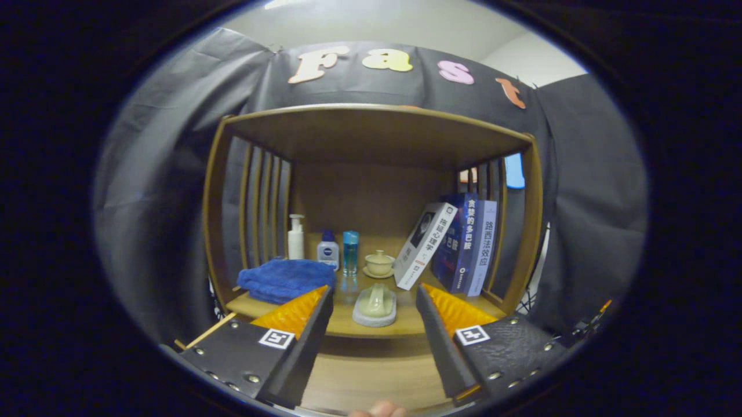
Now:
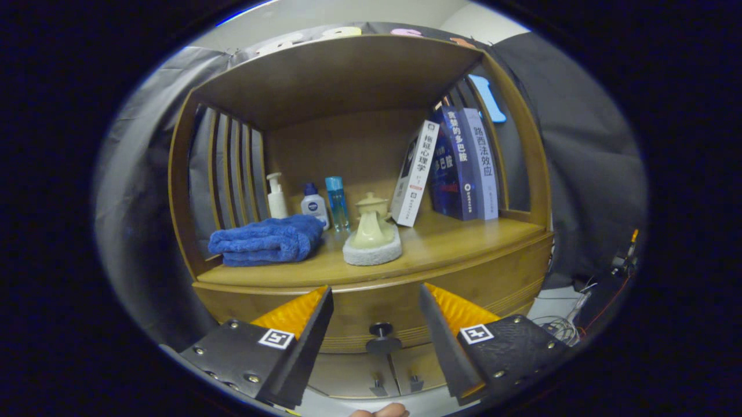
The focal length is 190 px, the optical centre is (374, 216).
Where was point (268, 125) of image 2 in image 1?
[297, 157]
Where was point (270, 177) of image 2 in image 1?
[293, 217]
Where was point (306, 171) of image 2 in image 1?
[327, 214]
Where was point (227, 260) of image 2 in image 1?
[253, 295]
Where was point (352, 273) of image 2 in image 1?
[356, 330]
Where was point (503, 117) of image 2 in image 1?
[521, 183]
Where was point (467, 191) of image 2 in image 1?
[461, 273]
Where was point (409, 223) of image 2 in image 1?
[407, 287]
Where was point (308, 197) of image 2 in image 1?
[325, 242]
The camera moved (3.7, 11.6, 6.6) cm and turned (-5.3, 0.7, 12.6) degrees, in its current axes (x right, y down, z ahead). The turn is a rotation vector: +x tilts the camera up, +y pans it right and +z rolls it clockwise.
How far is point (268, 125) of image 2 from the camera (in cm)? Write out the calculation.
Match in image 1: (297, 157)
Lens distortion: too large to triangulate
Depth by eye ≈ 42.4 cm
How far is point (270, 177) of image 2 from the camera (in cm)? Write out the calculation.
Match in image 1: (293, 217)
Lens distortion: too large to triangulate
Depth by eye ≈ 41.6 cm
